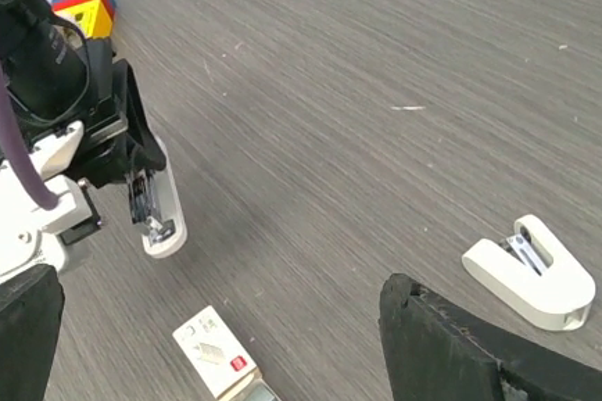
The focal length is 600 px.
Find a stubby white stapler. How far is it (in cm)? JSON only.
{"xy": [526, 268], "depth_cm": 32.4}
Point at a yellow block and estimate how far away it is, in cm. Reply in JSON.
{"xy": [93, 15], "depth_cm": 61.9}
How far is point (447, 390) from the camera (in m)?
0.103
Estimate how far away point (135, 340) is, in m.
0.399
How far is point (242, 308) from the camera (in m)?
0.390
